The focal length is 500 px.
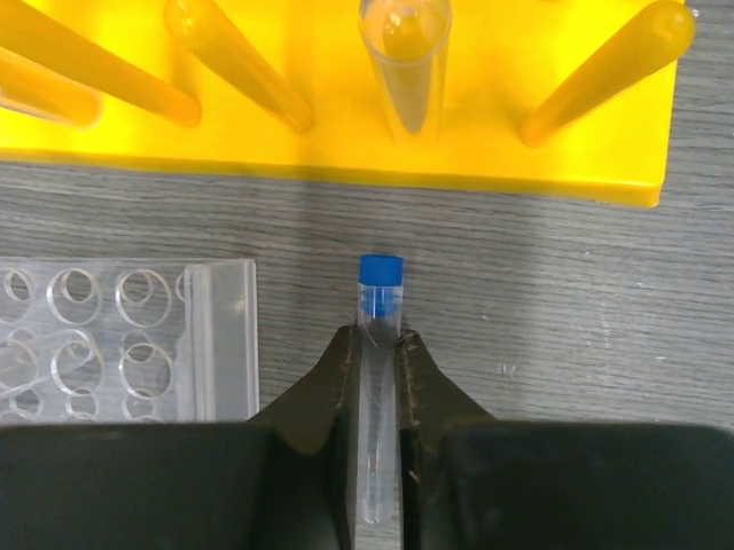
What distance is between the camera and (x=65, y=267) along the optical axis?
14.5cm

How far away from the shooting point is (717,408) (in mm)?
143

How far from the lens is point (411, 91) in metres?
0.080

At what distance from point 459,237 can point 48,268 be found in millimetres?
120

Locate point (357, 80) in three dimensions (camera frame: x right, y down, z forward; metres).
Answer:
(-0.002, -0.052, 0.134)

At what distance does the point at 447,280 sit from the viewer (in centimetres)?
15.0

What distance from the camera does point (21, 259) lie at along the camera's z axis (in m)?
0.160

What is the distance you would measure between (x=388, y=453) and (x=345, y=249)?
0.204ft

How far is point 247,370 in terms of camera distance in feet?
0.490

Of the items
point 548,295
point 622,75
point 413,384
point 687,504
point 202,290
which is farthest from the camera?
point 548,295

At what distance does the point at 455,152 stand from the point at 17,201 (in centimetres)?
14.1

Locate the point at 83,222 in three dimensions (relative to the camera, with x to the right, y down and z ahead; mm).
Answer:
(-91, -17, 162)

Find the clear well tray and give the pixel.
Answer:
(68, 332)

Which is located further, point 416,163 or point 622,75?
point 416,163

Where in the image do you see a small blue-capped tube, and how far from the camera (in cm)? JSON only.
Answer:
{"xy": [380, 288], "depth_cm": 14.0}

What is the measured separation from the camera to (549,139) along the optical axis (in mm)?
123

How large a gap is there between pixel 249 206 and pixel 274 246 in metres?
0.015

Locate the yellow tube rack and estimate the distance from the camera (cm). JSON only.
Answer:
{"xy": [595, 160], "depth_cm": 12.9}

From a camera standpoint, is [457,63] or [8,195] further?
[8,195]

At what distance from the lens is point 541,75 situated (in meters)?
0.128
